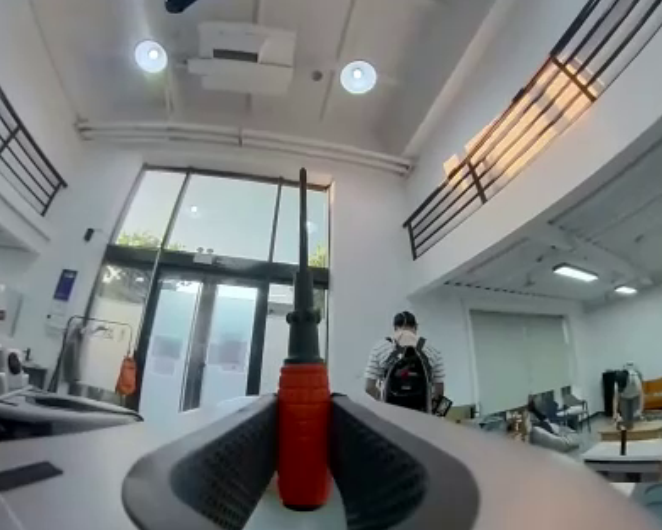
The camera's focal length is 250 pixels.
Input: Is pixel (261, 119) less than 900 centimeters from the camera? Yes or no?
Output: Yes
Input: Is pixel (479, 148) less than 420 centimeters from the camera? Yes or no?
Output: Yes
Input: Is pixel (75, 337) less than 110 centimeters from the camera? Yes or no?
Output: No
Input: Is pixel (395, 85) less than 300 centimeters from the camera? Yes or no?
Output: No
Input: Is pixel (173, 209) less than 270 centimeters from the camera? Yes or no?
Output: No
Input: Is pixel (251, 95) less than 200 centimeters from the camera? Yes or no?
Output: No
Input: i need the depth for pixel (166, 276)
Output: About 328 centimeters
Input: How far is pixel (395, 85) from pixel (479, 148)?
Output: About 234 centimeters
